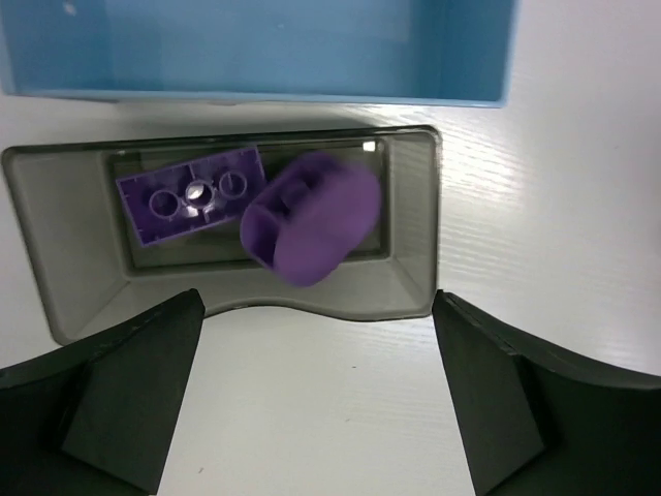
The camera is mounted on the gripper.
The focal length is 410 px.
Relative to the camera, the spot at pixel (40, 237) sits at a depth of 152 millimeters.
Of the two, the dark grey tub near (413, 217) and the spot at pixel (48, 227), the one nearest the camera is the spot at pixel (48, 227).
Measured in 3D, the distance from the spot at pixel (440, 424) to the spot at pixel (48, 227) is 251 millimeters.
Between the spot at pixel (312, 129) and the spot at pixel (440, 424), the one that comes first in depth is the spot at pixel (312, 129).
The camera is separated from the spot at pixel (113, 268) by 209 millimeters.
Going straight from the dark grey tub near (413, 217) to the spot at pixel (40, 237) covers 173 millimeters.
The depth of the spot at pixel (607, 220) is 239 millimeters.
